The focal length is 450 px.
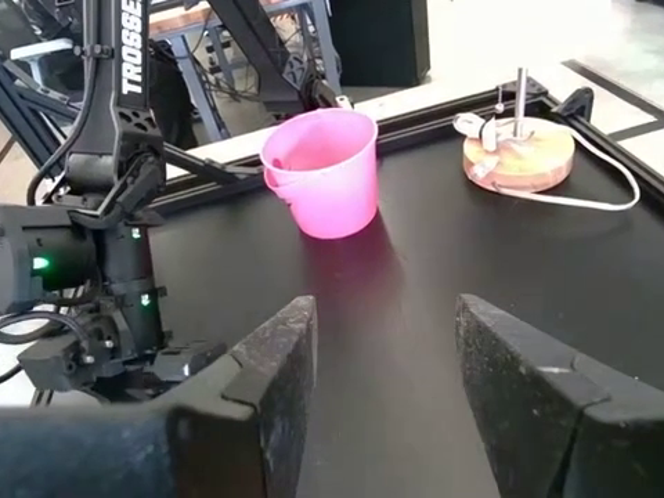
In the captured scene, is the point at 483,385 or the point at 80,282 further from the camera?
the point at 80,282

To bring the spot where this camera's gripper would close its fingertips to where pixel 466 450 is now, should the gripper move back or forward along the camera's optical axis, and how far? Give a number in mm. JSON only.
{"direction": "forward", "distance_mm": 248}

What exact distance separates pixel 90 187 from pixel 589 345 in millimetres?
446

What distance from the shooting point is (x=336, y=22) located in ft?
8.260

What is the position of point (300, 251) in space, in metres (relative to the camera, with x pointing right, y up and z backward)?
(-0.039, -0.002, -0.577)

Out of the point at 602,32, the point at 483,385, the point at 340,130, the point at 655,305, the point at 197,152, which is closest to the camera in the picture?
the point at 483,385

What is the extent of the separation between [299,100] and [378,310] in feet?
0.992

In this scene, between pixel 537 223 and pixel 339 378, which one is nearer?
pixel 339 378

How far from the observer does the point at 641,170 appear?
522mm

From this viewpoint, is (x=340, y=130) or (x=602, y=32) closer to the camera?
(x=340, y=130)

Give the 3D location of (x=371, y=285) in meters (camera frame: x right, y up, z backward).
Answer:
(0.045, -0.041, -0.507)

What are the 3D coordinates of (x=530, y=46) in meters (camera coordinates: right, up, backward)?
(1.236, 1.261, -2.742)

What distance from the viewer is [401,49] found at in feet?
8.196

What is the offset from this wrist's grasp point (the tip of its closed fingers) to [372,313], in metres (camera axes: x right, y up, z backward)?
(0.031, -0.051, -0.370)

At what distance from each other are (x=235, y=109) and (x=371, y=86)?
83.5 centimetres

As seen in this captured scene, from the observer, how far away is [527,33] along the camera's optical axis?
2.866 metres

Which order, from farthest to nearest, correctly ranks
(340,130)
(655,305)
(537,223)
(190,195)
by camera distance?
(190,195) → (340,130) → (537,223) → (655,305)

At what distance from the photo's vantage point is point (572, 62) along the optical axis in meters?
2.457

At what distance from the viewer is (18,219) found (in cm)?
30.8

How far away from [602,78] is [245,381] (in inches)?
109.43

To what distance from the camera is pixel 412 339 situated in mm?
444

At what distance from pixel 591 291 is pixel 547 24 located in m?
3.154

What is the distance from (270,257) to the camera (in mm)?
578

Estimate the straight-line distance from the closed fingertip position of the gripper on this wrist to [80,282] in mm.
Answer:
309

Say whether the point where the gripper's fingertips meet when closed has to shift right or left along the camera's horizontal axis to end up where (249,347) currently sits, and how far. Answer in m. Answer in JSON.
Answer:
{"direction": "left", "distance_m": 0.027}

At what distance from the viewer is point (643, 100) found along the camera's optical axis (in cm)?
205.6

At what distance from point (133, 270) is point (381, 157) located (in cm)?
43.5
